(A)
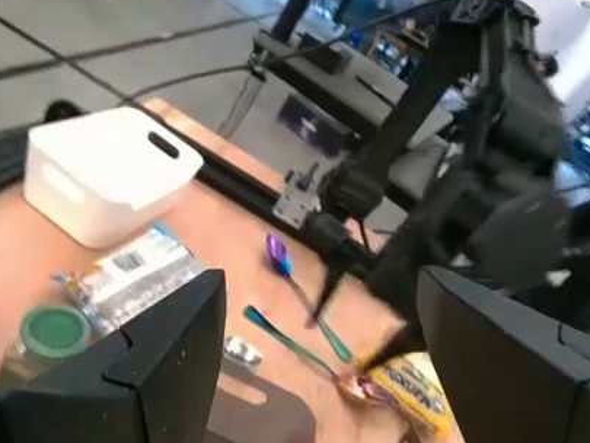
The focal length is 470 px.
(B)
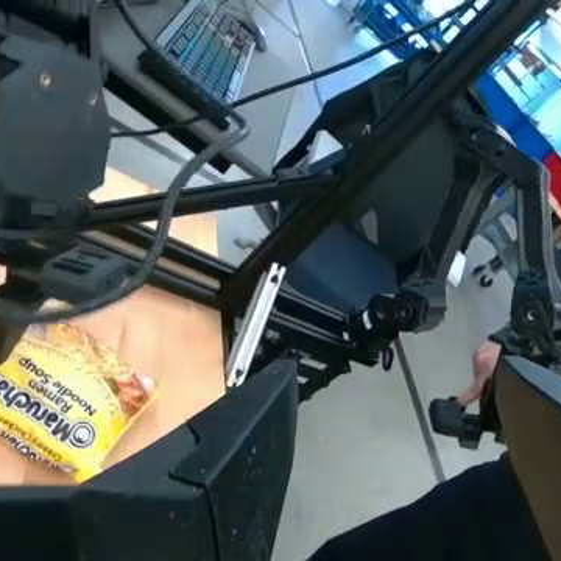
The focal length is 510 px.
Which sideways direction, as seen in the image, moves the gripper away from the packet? Right.
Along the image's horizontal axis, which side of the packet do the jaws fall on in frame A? Right.
